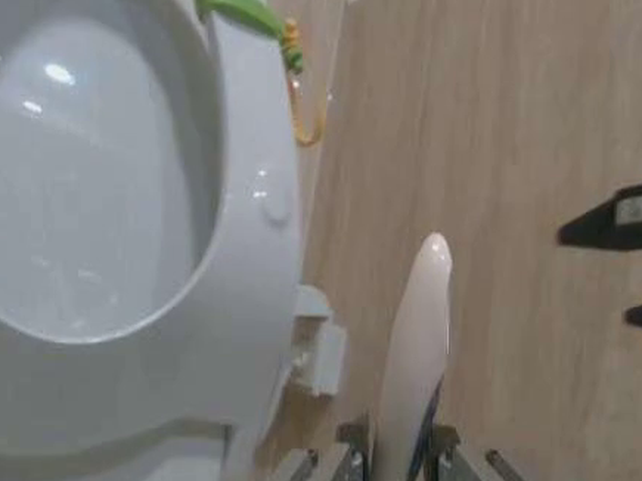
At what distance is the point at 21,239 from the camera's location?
1.333 ft

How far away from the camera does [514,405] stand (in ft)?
1.932

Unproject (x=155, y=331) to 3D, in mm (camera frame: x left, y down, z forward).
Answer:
(126, 53, 384)

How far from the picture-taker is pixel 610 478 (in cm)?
48.3

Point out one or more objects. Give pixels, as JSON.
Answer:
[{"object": "small toilet brush", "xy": [412, 357]}]

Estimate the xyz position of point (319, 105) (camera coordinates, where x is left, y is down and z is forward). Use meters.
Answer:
(0.000, -0.202, 0.990)

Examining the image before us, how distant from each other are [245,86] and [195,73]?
60mm

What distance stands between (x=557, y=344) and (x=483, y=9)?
463 mm

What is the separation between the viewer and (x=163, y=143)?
0.503 meters

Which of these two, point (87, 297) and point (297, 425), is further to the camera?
point (297, 425)

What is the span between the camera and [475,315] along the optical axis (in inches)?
26.23

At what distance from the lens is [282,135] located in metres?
0.475

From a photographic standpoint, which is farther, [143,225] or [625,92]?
[625,92]

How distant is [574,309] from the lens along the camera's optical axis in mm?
561

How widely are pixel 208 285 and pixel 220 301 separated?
15 mm

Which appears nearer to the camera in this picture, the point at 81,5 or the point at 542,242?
the point at 81,5

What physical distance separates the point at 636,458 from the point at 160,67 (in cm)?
58.4

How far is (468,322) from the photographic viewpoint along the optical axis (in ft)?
2.204
